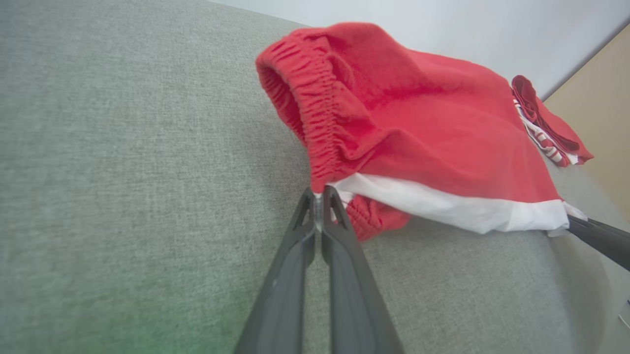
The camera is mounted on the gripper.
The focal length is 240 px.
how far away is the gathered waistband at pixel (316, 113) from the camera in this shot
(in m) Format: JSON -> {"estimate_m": 0.101}
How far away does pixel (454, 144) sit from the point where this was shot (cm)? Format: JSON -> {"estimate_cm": 15.3}
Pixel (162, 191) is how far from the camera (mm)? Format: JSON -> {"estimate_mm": 111}
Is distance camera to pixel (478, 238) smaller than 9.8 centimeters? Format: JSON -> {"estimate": false}
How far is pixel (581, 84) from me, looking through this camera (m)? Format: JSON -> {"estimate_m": 0.977}
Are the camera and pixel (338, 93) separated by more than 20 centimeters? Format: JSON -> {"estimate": false}
